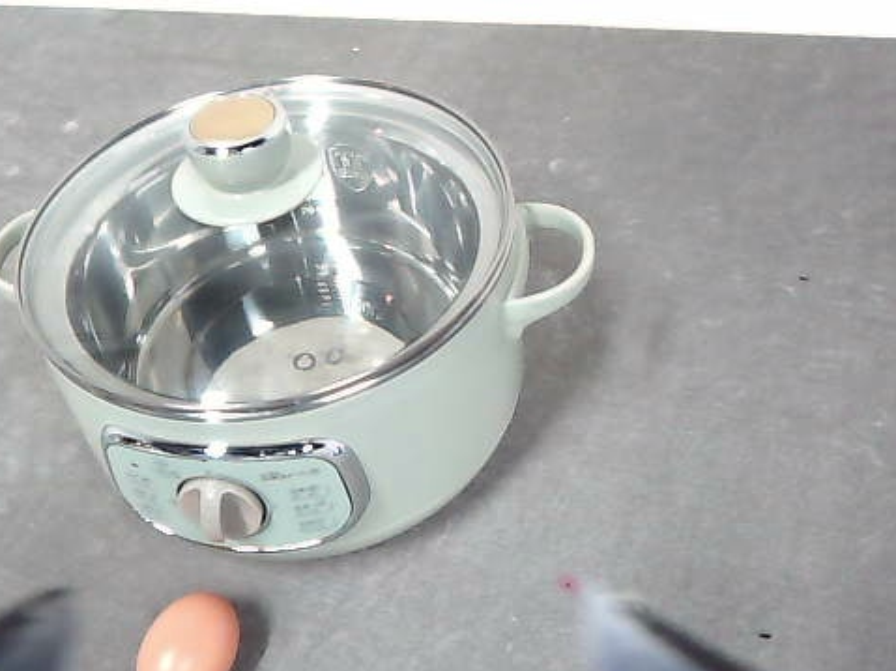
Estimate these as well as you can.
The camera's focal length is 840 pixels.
1. Left or right: which direction should I push the egg at (x=187, y=651) to close its gap with the photo's centre line?
right
2. If the gripper's lateral error is its position minus the egg at (x=187, y=651)'s, with rightward positive in the camera view, is that error positive or negative?
positive
3. Want the pot at (x=298, y=440) closer to the image centre? Push it from which side, right or left?
left
